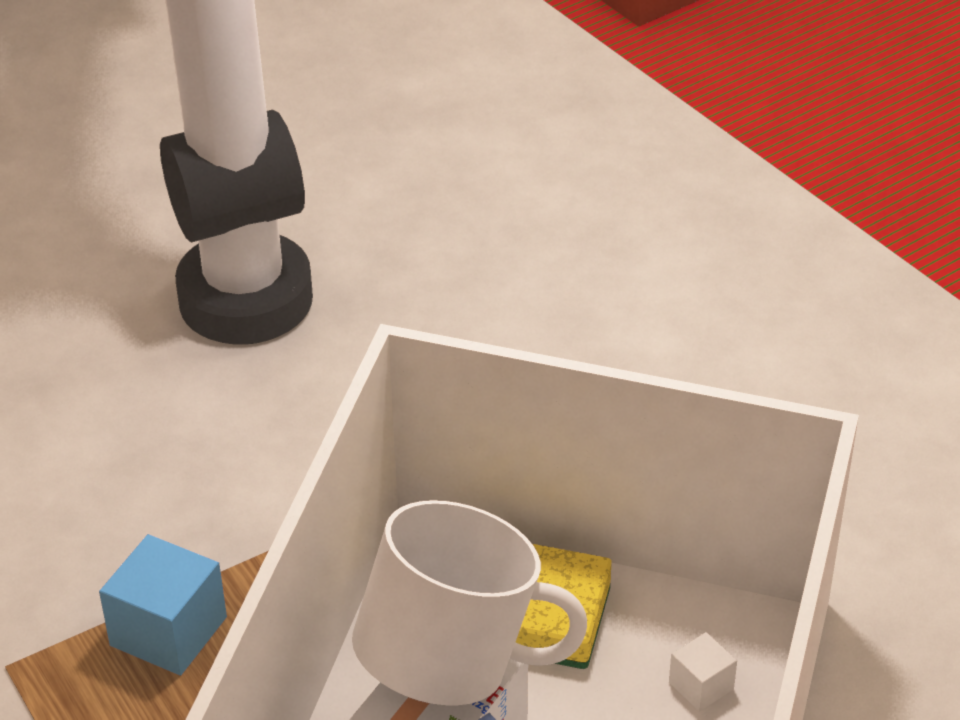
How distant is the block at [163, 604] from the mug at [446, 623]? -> About 0.2 m apart.
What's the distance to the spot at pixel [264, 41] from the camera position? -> Roughly 1.8 m.
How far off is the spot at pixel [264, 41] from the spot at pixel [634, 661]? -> Around 0.8 m.
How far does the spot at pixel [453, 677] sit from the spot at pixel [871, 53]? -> My estimate is 2.1 m.
